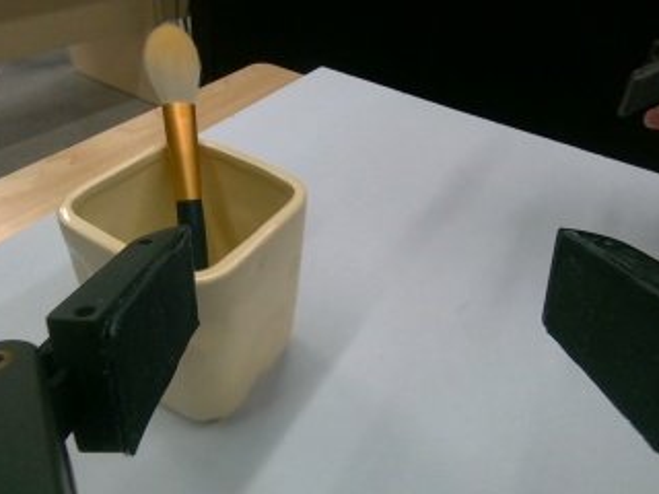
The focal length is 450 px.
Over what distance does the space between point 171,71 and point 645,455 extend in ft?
1.05

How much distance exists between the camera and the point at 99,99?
1895 millimetres

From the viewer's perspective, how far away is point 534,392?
27.1cm

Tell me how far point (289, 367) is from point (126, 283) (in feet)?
0.67

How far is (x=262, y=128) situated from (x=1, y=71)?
2.17 metres

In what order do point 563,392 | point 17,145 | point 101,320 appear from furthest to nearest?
1. point 17,145
2. point 563,392
3. point 101,320

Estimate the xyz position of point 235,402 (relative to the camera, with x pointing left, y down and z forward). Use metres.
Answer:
(0.048, 0.079, 0.227)

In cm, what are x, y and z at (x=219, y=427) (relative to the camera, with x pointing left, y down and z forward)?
(5.7, 9.4, 23.2)

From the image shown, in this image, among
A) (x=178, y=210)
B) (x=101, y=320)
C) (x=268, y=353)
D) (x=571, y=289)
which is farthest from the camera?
(x=268, y=353)

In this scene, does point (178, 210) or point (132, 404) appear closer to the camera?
point (132, 404)

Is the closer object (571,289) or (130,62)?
(571,289)

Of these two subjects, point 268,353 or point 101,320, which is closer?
point 101,320

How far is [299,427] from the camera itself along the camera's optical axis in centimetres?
23.7

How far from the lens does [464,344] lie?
291 mm

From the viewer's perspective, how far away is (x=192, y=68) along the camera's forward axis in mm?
208

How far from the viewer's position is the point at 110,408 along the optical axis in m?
0.07

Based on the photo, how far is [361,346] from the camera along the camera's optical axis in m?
0.28

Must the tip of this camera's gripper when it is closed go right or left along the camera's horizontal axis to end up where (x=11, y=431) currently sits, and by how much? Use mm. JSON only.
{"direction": "left", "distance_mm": 43}

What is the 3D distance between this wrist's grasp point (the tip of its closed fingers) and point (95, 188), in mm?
138

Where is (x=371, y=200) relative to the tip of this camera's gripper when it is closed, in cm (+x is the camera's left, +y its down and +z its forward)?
(-2.8, -4.3, 28.5)

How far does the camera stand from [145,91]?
192.8 cm

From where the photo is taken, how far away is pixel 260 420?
237mm

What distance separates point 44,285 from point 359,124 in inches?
13.61

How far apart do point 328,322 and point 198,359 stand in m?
0.12

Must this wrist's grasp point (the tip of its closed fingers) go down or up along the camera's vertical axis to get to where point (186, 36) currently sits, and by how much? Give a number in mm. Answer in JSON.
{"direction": "up", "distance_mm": 100}

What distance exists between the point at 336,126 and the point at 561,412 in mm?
349

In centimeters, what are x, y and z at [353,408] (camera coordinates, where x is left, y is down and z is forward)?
(-1.3, 9.0, 24.9)
